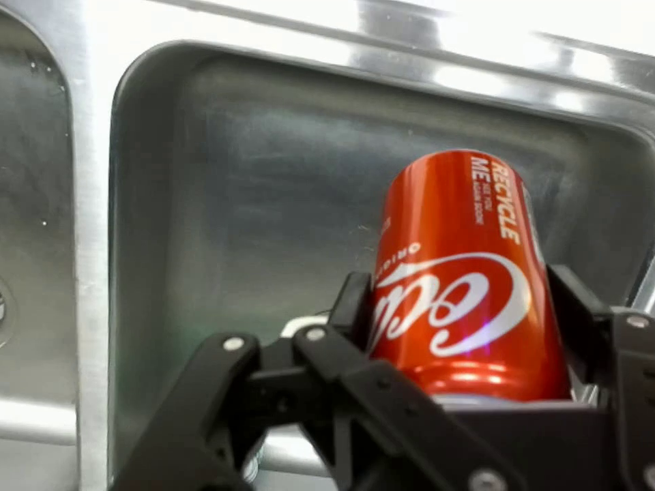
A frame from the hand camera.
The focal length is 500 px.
Which of these is closer to the viewer: pixel x=387, y=437 or pixel x=164, y=237?
pixel x=387, y=437
What depth would a depth sensor at the camera report for pixel x=314, y=101, in inches?
16.1
How far is pixel x=280, y=462 from me, looking through this camera, in inches?
20.7
Is pixel x=57, y=109 less than 10 inches away from where the picture was taken?
no
Estimate the true distance between pixel x=314, y=101 and pixel x=280, y=462. Use inches.
14.4
What's the z-distance of pixel x=203, y=214 from the camera, in inches?
17.6
